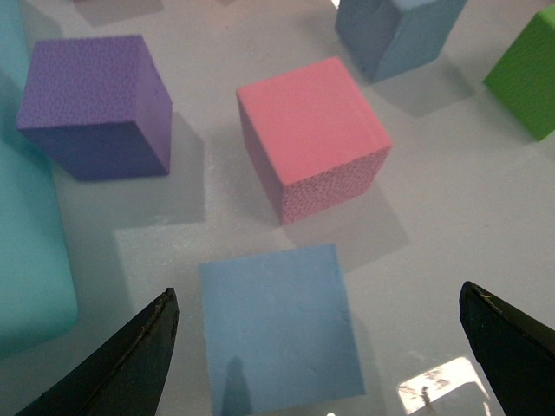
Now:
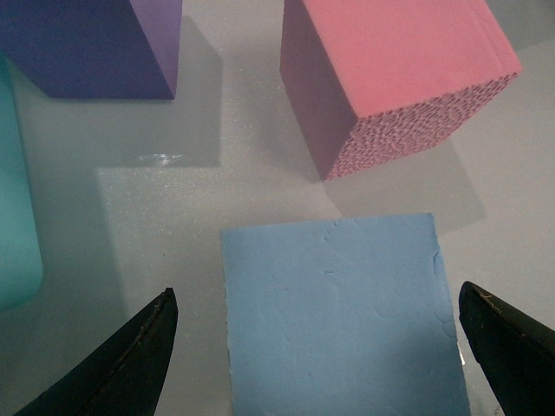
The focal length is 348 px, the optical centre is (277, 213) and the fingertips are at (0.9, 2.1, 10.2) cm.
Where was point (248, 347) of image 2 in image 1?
[217, 336]
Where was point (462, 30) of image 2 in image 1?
[351, 121]
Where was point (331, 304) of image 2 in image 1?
[270, 306]
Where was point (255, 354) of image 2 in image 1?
[221, 340]
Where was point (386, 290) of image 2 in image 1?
[305, 295]
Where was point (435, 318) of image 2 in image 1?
[337, 310]
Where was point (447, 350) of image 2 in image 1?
[344, 330]
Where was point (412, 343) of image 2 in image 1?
[322, 327]
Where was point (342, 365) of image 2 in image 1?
[277, 344]
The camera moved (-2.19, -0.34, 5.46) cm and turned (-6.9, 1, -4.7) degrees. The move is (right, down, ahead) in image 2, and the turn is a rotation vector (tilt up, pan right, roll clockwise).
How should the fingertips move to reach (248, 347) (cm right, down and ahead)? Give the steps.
Same point in image 1: (217, 336)
Lens distortion: small
With the camera's turn undone = (217, 336) rotated by (6.9, -1, 4.7) degrees = (205, 286)
Parallax in y = 286 - 347 = -61 px
Pixels from centre = 286 - 213 = 73 px
Depth = (focal length · move down - pixels from centre · move ahead) / parallax = (348 · (-0.34) - 73 · 5.46) / (-61) = (-118.32 - 398.58) / (-61) = -516.9 / (-61) = 8.5 cm
Right of the camera = (x - centre x) · depth / focal length = (248 - 277) · 8.5 / 348 = -0.7 cm
Down from the camera = (y - centre y) · depth / focal length = (347 - 213) · 8.5 / 348 = 3.3 cm
From the fingertips = (right, down, depth) - fingertips = (-0.7, 3.3, 8.5) - (0.9, 2.1, 10.2) = (-1.6, 1.2, -1.7) cm
Between the fingers? yes
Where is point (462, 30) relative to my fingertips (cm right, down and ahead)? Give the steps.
Same point in image 1: (351, 121)
Lens distortion: small
With the camera's turn undone = (351, 121) rotated by (6.9, -1, 4.7) degrees = (357, 81)
Parallax in x = 357 - 462 = -105 px
Pixels from centre = 357 - 277 = 80 px
Depth = (focal length · move right - pixels from centre · move ahead) / parallax = (348 · (-2.19) - 80 · 5.46) / (-105) = (-762.12 - 436.8) / (-105) = -1198.92 / (-105) = 11.4 cm
Right of the camera ≈ 6.2 cm
Down from the camera ≈ -6.1 cm
From the fingertips = (right, down, depth) - fingertips = (6.2, -6.1, 11.4) - (0.9, 2.1, 10.2) = (5.3, -8.2, 1.2) cm
Between the fingers? no
